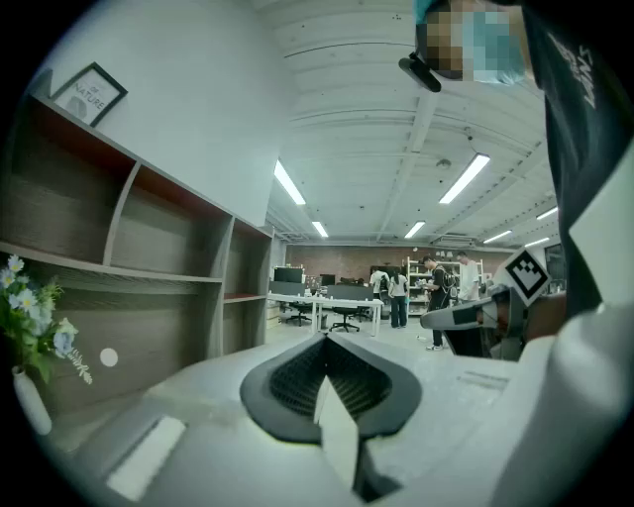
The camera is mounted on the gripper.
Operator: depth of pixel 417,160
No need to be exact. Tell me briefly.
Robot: That's 1.8m.
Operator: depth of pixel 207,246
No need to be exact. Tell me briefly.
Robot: That's 0.4m.
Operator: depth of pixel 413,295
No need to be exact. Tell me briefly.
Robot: That's 4.3m.
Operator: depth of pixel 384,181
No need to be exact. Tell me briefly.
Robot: That's 2.4m.
